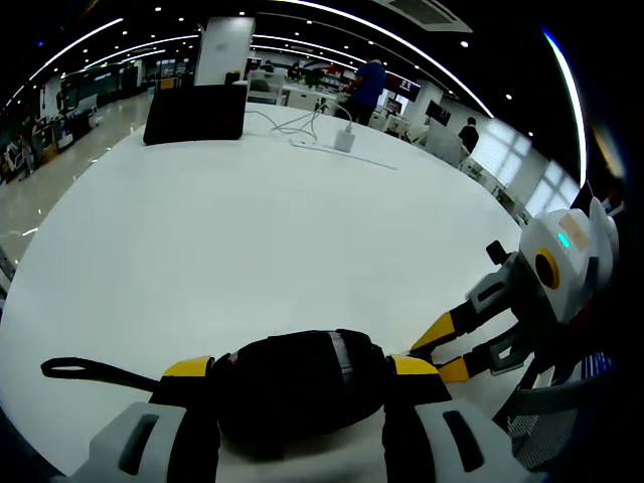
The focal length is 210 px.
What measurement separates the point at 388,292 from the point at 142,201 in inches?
12.47

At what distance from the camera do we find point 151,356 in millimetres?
109

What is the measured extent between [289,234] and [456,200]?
0.62 m

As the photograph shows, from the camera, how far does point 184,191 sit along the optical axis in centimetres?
23.7

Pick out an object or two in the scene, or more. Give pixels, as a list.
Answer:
- black tape measure [303, 382]

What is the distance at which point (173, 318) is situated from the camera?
0.14 m

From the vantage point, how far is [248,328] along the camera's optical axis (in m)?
0.15

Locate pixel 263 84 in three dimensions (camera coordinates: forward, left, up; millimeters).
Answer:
(2181, 647, 2329)

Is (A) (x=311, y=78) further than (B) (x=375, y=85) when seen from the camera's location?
Yes

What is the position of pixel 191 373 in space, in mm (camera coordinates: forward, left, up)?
(73, 53, -53)

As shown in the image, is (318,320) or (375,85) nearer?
(318,320)

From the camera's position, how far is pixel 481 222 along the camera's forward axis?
20.63 inches

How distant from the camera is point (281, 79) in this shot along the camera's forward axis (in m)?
2.14

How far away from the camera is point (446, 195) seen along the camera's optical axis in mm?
555

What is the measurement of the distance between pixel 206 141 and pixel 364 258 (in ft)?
1.27

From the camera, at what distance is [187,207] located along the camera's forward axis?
21.9 centimetres

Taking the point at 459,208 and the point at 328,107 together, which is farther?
the point at 328,107

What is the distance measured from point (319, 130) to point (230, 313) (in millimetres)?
649
